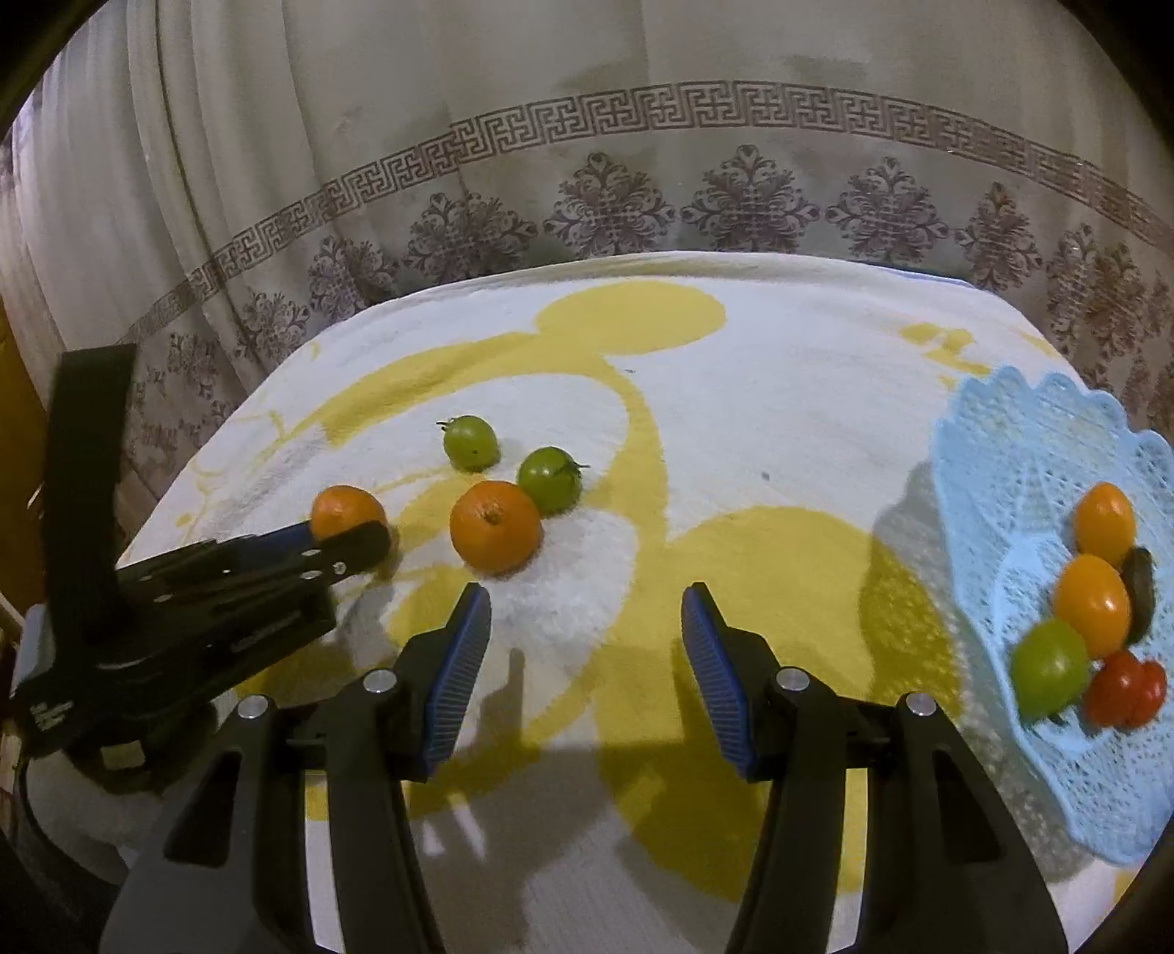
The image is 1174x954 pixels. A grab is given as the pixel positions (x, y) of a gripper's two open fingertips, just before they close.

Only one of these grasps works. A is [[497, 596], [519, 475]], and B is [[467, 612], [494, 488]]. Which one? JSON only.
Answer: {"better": "B", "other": "blocked"}

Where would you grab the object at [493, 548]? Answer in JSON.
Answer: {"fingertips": [[434, 573], [577, 515]]}

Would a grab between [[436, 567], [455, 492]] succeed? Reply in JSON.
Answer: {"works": false, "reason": "misses"}

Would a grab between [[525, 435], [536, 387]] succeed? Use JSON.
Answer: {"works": false, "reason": "misses"}

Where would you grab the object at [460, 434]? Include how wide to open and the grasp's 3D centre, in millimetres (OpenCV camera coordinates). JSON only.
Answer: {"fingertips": [[463, 493], [492, 418]], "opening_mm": 61, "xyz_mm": [-58, -16, 245]}

